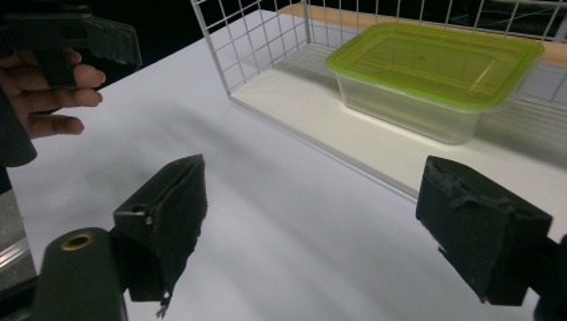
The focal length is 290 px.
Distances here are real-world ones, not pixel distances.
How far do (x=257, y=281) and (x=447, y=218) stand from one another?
0.161 meters

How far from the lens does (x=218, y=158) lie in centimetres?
30.8

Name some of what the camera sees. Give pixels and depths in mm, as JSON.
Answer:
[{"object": "container", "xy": [433, 76], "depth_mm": 306}]

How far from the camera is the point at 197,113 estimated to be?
1.233 feet

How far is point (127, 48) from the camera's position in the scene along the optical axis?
0.637 ft

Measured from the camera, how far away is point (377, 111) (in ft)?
0.902

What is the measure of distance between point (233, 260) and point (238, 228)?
0.093ft

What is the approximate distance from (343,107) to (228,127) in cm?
13.3

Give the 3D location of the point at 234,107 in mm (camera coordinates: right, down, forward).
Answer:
(-61, -66, 368)

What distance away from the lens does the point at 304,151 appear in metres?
0.291

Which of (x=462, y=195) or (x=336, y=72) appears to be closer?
(x=462, y=195)

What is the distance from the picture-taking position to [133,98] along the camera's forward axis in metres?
0.435

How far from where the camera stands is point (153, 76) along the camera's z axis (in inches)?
18.64

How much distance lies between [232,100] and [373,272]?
10.27 inches

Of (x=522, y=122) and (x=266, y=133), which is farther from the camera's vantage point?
(x=266, y=133)

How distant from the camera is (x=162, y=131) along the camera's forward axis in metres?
0.360

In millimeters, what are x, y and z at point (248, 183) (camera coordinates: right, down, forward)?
(-33, 22, 275)

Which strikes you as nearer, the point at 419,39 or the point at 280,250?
the point at 280,250
